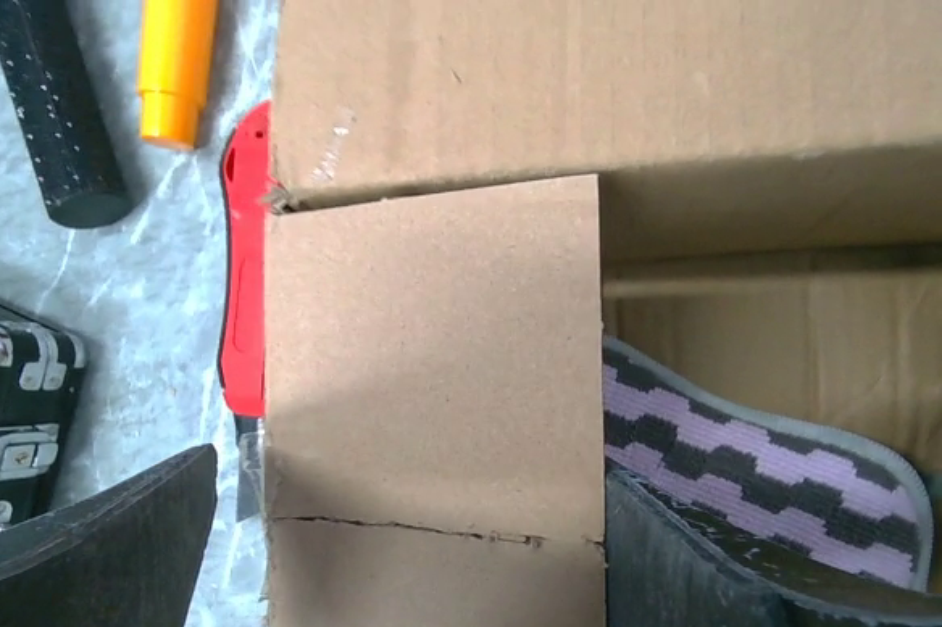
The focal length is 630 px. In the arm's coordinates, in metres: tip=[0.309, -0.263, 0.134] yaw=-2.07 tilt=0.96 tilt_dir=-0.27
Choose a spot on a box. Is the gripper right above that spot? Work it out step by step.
Box: pixel (481, 153)
Going straight down, the gripper lands at: (398, 465)
Offset right in the image ≈ 0.020 m
Offset up in the image ≈ 0.072 m
Image right, in the arm's axes = (cos(yaw), sin(yaw)) = (cos(-2.07), sin(-2.07)) = (-0.479, -0.878)
Image up, in the arm's axes = (-sin(yaw), cos(yaw)) = (0.878, -0.479)
Move = offset right × image right + offset up × image up = 0.020 × (-0.479, -0.878) + 0.072 × (0.878, -0.479) = (0.054, -0.052) m
New position = tip + move = (0.309, -0.263) + (0.054, -0.052) = (0.363, -0.315) m
Length of the move = √(0.054² + (-0.052)²) = 0.075 m
Lined up (within 0.02 m)? 0.075 ≥ 0.02, so no
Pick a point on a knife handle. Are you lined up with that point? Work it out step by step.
Knife handle: pixel (249, 152)
Going straight down, the gripper lands at: (398, 465)
Offset right in the image ≈ -0.110 m
Offset up in the image ≈ 0.129 m
Image right, in the arm's axes = (cos(yaw), sin(yaw)) = (cos(-2.07), sin(-2.07)) = (-0.479, -0.878)
Image up, in the arm's axes = (-sin(yaw), cos(yaw)) = (0.878, -0.479)
Move = offset right × image right + offset up × image up = -0.110 × (-0.479, -0.878) + 0.129 × (0.878, -0.479) = (0.166, 0.035) m
New position = tip + move = (0.309, -0.263) + (0.166, 0.035) = (0.475, -0.228) m
Length of the move = √(0.166² + 0.035²) = 0.170 m
Lined up (within 0.02 m)? 0.170 ≥ 0.02, so no
